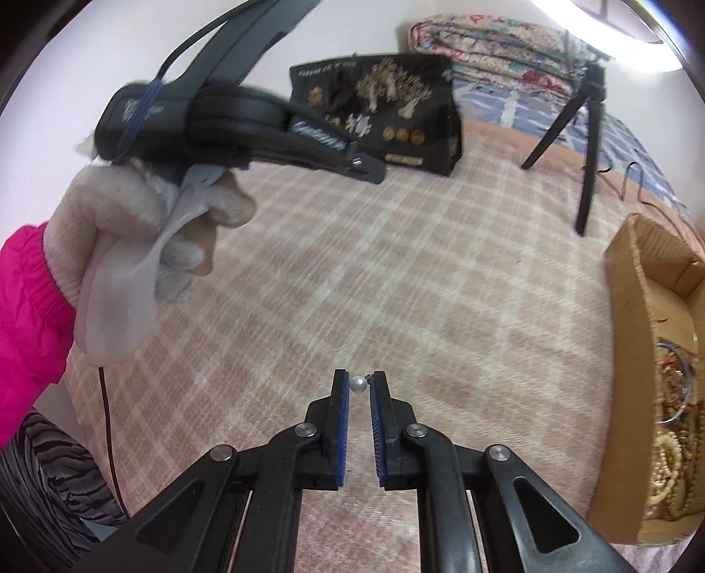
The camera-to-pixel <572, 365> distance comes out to 14cm.
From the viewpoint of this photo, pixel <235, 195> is 12cm away.
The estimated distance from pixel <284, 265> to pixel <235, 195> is 12cm.
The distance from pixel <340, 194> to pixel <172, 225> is 22cm.
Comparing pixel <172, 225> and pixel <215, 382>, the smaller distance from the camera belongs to pixel <172, 225>.
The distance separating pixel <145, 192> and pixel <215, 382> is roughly 15cm.
